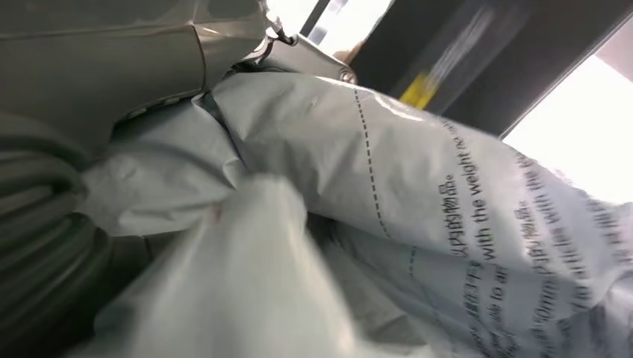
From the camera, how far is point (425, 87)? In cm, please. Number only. 26.2
